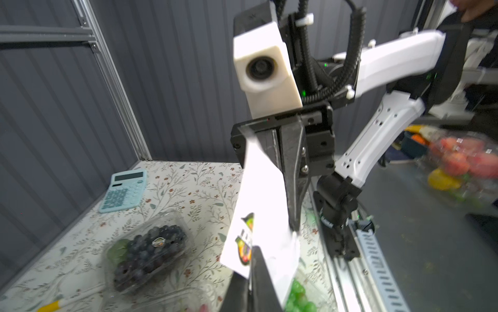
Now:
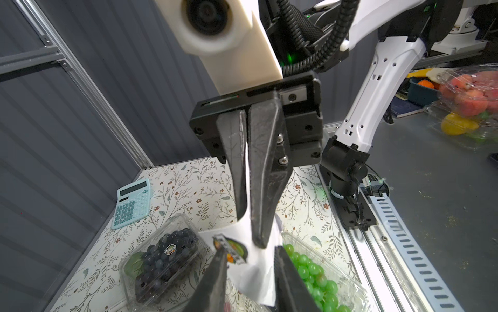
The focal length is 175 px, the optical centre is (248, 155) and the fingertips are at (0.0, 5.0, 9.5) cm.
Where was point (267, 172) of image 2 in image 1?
[296, 174]
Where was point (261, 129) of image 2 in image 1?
[290, 143]
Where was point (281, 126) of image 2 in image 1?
[304, 141]
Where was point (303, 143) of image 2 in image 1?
[319, 156]
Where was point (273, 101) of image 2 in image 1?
[298, 123]
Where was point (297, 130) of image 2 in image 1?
[314, 146]
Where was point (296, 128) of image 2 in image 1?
[314, 144]
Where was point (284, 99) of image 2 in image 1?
[305, 121]
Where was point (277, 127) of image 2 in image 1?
[302, 142]
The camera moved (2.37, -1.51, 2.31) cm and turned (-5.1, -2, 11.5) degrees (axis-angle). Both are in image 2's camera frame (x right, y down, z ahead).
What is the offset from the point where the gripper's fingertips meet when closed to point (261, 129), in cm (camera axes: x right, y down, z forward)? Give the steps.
In image 1: (290, 143)
Lens distortion: small
With the camera's turn undone = (290, 143) rotated by (5.1, 2, -11.5) degrees = (292, 118)
Disparity in x = 292 - 261 = 31 px
Pixels from centre = 292 - 248 = 44 px
Depth = (focal length * move right - pixels from centre * move ahead) / disparity = (175 * 2.37 - 44 * 2.31) / 31 = (414.75 - 101.64) / 31 = 313.11 / 31 = 10.1 cm
Right of the camera = (x - centre x) * depth / focal length = (261 - 248) * 10.1 / 175 = 0.8 cm
Down from the camera = (y - centre y) * depth / focal length = (129 - 155) * 10.1 / 175 = -1.5 cm
From the fingertips = (right, down, depth) - fingertips = (0.8, -1.5, 10.1) - (0.0, 5.0, 9.5) = (0.8, -6.5, 0.6) cm
Between the fingers? no
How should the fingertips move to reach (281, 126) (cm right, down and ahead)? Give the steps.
In image 1: (304, 141)
Lens distortion: small
With the camera's turn undone = (304, 141) rotated by (5.1, 2, -11.5) degrees = (306, 113)
Disparity in x = 306 - 281 = 25 px
Pixels from centre = 306 - 248 = 58 px
Depth = (focal length * move right - pixels from centre * move ahead) / disparity = (175 * 2.37 - 58 * 2.31) / 25 = (414.75 - 133.98) / 25 = 280.77 / 25 = 11.2 cm
Right of the camera ≈ 2.1 cm
Down from the camera ≈ -1.7 cm
From the fingertips = (right, down, depth) - fingertips = (2.1, -1.7, 11.2) - (0.0, 5.0, 9.5) = (2.1, -6.7, 1.7) cm
Between the fingers? no
